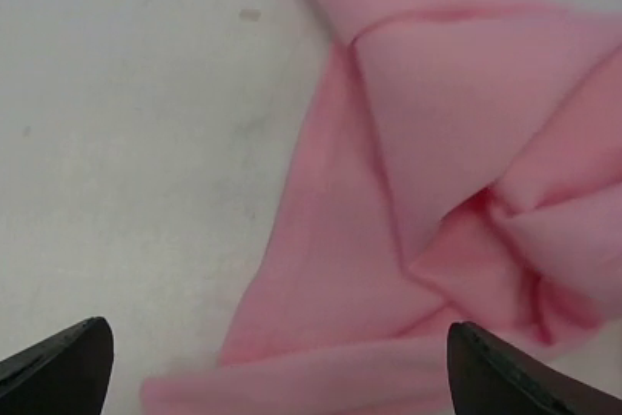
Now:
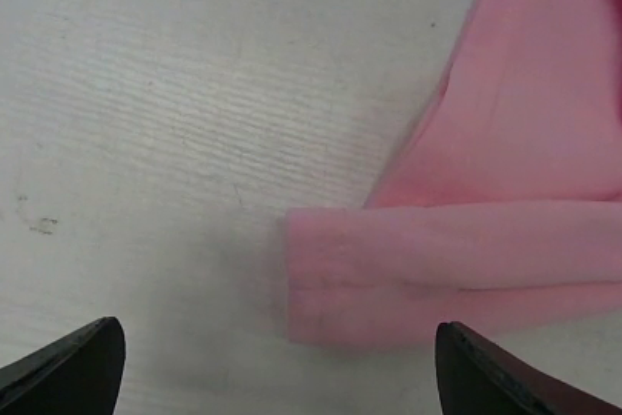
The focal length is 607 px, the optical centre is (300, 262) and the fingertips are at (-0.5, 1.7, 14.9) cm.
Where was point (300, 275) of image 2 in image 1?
out of view
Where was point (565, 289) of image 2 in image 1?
[376, 409]
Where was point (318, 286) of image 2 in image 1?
out of view
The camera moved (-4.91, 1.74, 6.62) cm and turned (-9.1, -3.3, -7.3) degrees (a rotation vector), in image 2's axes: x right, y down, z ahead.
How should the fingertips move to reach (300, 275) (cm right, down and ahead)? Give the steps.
Same point in image 1: out of view, so can't triangulate
Estimated depth: about 20.9 cm
Right of the camera = (x - centre x) * depth / focal length = (300 - 300) * 20.9 / 607 = 0.0 cm
Down from the camera = (y - centre y) * depth / focal length = (275 - 262) * 20.9 / 607 = 0.4 cm
From the fingertips = (right, down, depth) - fingertips = (0.0, 0.4, 20.9) - (-0.5, 1.7, 14.9) = (0.5, -1.3, 6.0) cm
Between the fingers? no
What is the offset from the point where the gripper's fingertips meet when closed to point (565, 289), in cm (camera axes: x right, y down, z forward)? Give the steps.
Same point in image 1: (376, 409)
Lens distortion: small
Corrected for the turn = (376, 409) rotated by (9.1, 3.3, 7.3) degrees = (396, 321)
Disparity in x = 396 - 565 = -169 px
Pixels from centre = 396 - 300 = 96 px
Depth = (focal length * move right - pixels from centre * move ahead) / disparity = (607 * (-4.91) - 96 * 6.62) / (-169) = (-2980.37 - 635.52) / (-169) = -3615.89 / (-169) = 21.4 cm
Right of the camera = (x - centre x) * depth / focal length = (565 - 300) * 21.4 / 607 = 9.3 cm
Down from the camera = (y - centre y) * depth / focal length = (289 - 262) * 21.4 / 607 = 1.0 cm
From the fingertips = (right, down, depth) - fingertips = (9.3, 1.0, 21.4) - (-0.5, 1.7, 14.9) = (9.8, -0.7, 6.5) cm
Between the fingers? no
